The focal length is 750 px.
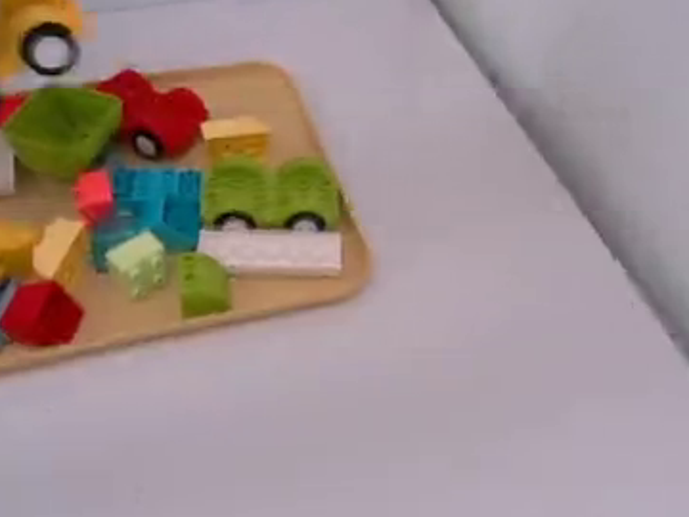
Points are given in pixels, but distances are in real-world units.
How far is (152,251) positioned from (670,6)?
14.48 inches

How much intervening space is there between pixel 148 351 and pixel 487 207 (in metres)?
0.271

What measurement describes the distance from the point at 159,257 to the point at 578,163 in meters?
0.345

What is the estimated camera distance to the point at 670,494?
0.423 metres

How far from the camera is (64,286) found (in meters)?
0.475

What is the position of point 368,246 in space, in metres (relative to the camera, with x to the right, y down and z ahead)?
(0.017, -0.008, 0.520)

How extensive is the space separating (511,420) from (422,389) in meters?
0.057

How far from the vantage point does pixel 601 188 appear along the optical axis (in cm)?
58.7

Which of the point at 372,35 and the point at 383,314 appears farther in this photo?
the point at 372,35

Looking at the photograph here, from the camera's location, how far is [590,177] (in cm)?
60.1

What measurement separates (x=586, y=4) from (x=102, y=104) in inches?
14.45

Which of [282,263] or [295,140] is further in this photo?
[295,140]

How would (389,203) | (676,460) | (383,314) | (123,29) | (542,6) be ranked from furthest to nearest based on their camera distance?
1. (123,29)
2. (542,6)
3. (389,203)
4. (383,314)
5. (676,460)

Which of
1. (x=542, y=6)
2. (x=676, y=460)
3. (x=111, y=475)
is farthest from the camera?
(x=542, y=6)

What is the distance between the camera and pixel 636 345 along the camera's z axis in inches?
19.44

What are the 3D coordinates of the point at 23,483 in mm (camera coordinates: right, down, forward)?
(-174, 122, 406)

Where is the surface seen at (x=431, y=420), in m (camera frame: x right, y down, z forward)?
(0.052, 0.097, 0.447)

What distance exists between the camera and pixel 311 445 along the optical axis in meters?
0.431

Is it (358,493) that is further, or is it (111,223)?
(111,223)

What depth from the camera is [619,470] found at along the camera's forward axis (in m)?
0.432

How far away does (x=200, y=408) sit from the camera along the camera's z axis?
0.442 m

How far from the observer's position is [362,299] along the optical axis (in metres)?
0.505

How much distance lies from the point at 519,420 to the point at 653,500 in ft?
0.285
